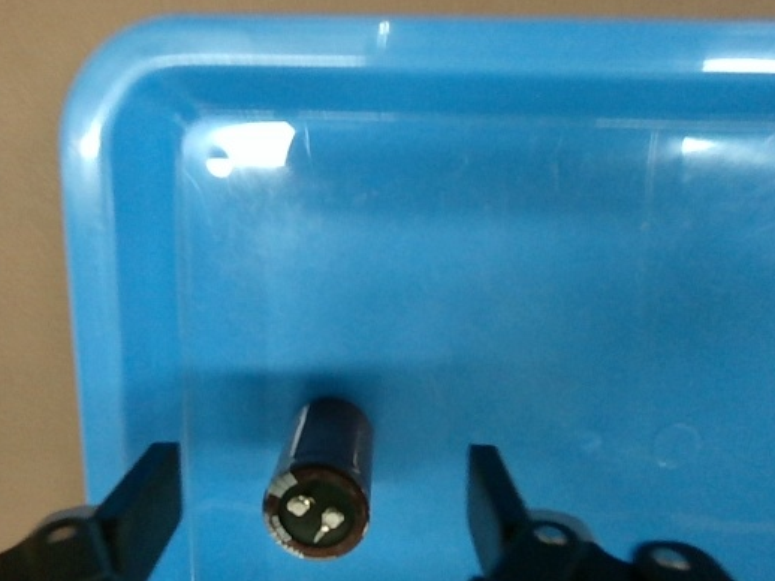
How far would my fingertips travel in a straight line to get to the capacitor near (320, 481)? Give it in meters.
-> 0.014 m
